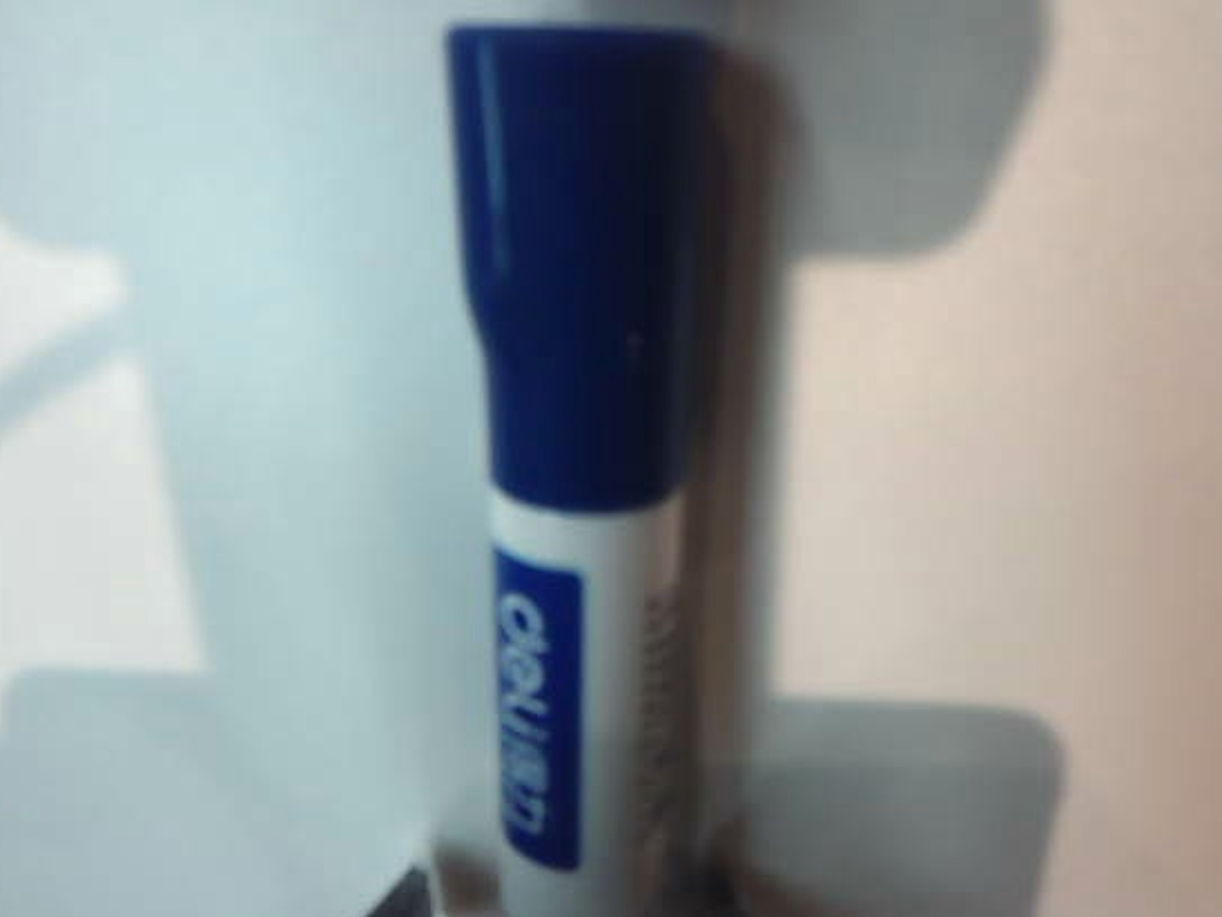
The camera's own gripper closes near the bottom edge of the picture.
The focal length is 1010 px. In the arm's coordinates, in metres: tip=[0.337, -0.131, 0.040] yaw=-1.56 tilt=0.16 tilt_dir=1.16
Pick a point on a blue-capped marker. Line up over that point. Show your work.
Blue-capped marker: at (580, 525)
Going straight down, the gripper lands at: (564, 908)
Error right in the image ≈ 0.003 m
Error up in the image ≈ 0.042 m
Image right, in the arm's axes = (cos(yaw), sin(yaw)) = (cos(-1.56), sin(-1.56)) = (0.011, -1.000)
Image up, in the arm's axes = (-sin(yaw), cos(yaw)) = (1.000, 0.011)
Move = error right × image right + error up × image up = 0.003 × (0.011, -1.000) + 0.042 × (1.000, 0.011) = (0.042, -0.003) m
Target = tip + move = (0.337, -0.131) + (0.042, -0.003) = (0.379, -0.134) m
Distance to move = √(0.042² + (-0.003)²) = 0.042 m
Lined up already (within 0.02 m)? 0.042 ≥ 0.02, so no
